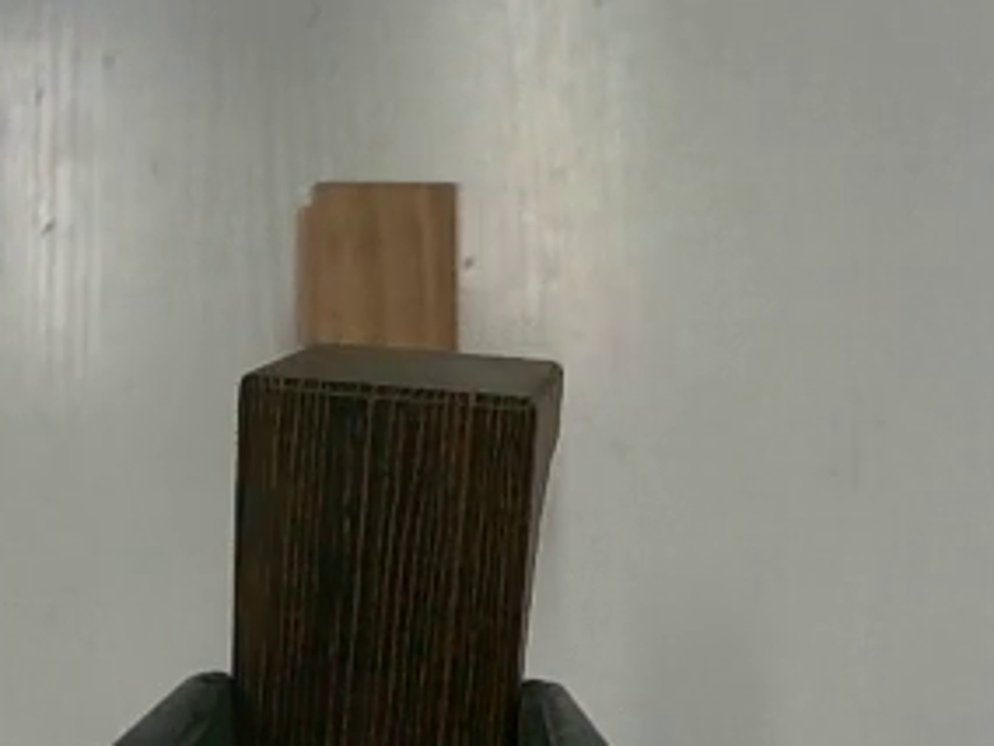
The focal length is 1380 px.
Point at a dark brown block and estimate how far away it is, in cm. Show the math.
Position in the image: (390, 467)
Opposite edges: (237, 626), (522, 657)
Size in the image = √((522 - 237)² + (657 - 626)²) = 287 px
Actual size ≈ 2.9 cm
Distance from the camera = focal length · actual size / size in the image = 1380 · 2.9 / 287 = 13.9 cm
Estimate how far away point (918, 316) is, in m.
0.37
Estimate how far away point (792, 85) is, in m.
0.37
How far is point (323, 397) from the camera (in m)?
0.14
